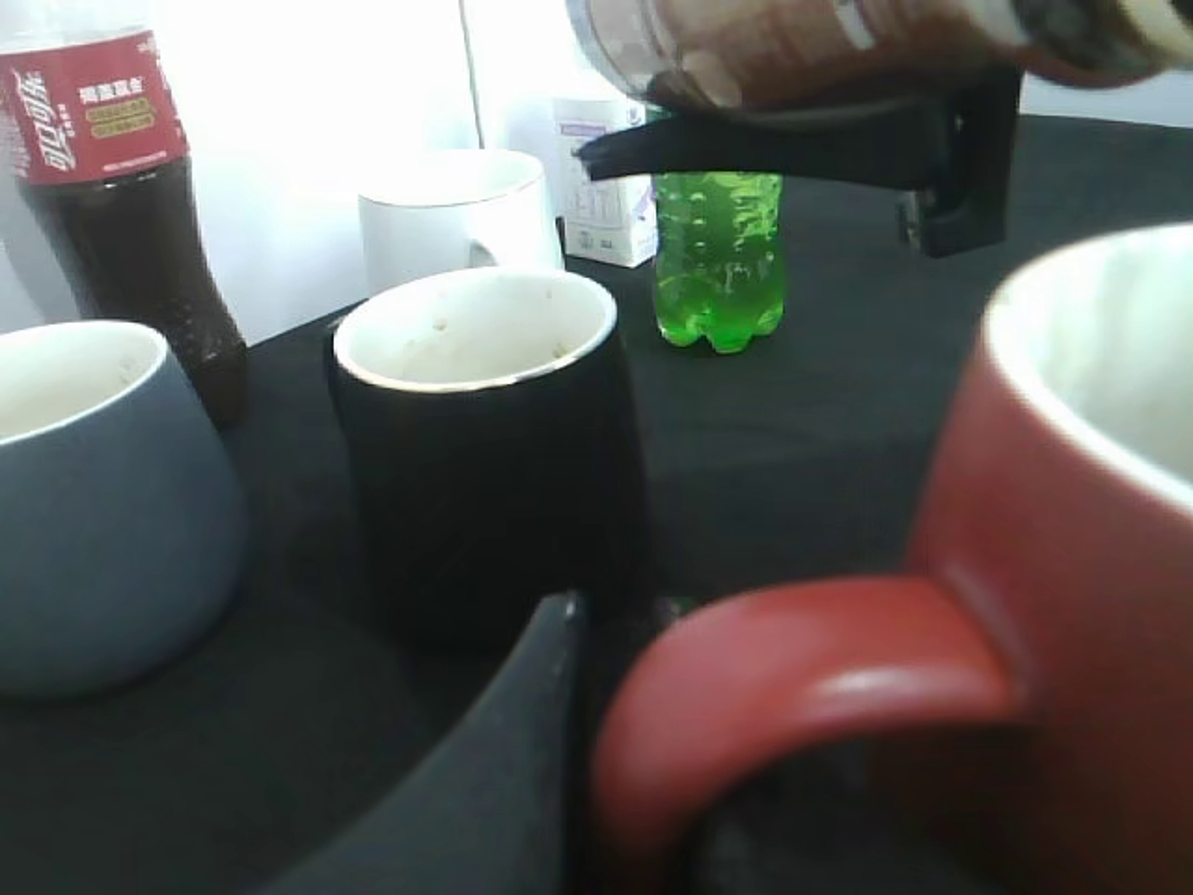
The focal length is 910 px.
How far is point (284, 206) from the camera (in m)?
0.454
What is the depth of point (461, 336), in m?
0.296
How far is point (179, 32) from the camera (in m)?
0.396
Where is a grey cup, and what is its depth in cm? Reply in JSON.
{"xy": [94, 506], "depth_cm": 23.4}
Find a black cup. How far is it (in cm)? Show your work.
Position in the image: (494, 450)
Edges: (352, 483), (635, 427)
Size in the image = √((635 − 352)² + (483 − 427)²) = 288 px
Actual size ≈ 8.0 cm
Depth = focal length × actual size ÷ size in the image = 910 × 8.0 ÷ 288 = 25.3 cm
